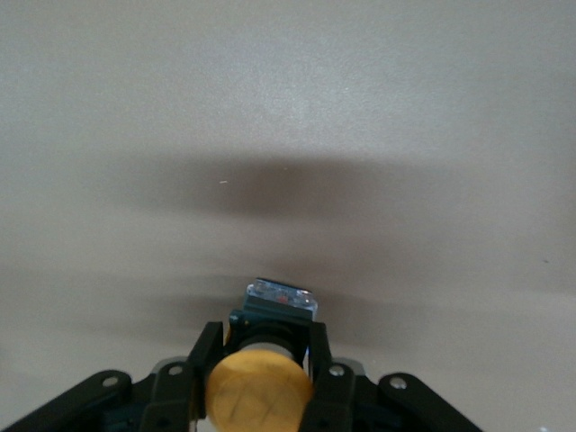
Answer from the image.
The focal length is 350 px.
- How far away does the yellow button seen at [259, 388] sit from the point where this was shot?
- 114 millimetres
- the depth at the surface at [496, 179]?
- 176 millimetres
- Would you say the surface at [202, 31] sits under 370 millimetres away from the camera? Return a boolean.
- true
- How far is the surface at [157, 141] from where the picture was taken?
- 179 millimetres
